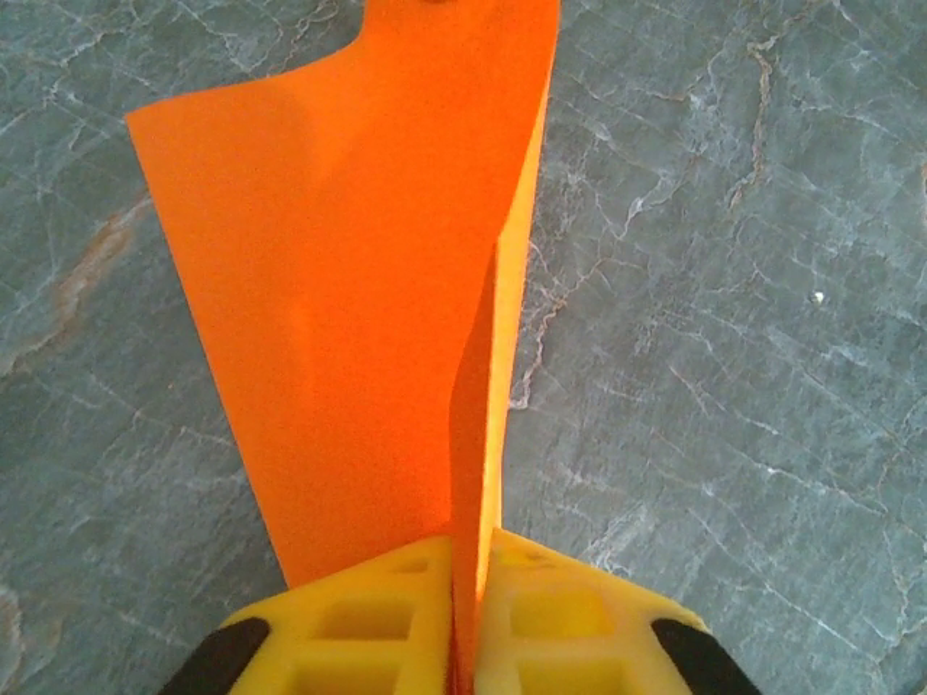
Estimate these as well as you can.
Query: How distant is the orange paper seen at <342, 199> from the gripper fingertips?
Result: 0.08m
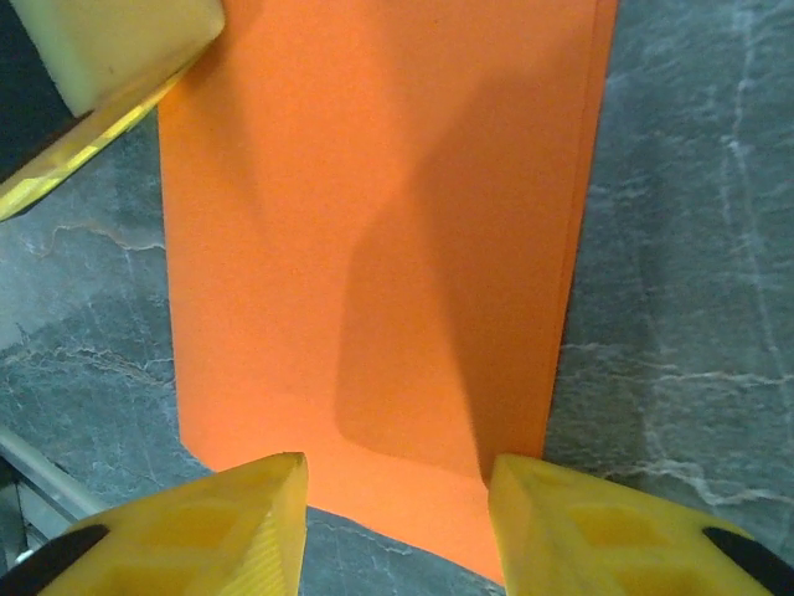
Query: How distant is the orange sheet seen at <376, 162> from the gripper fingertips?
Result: 0.06m
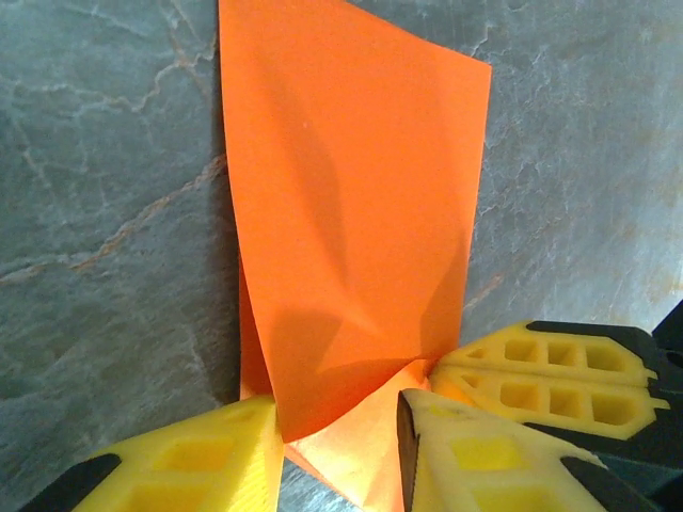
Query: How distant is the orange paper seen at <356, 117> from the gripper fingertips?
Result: 0.07m
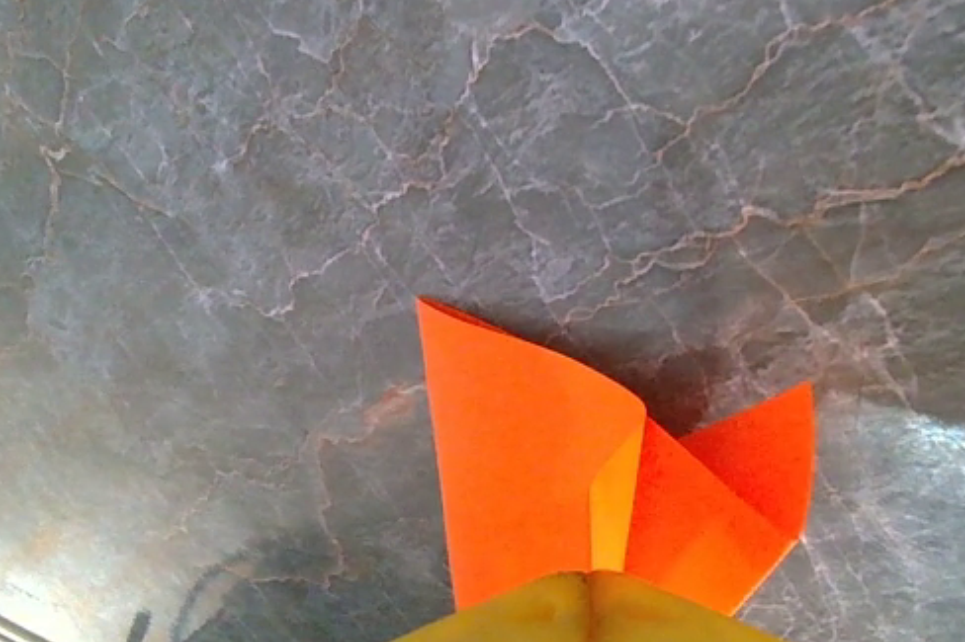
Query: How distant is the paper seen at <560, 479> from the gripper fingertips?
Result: 0.04m
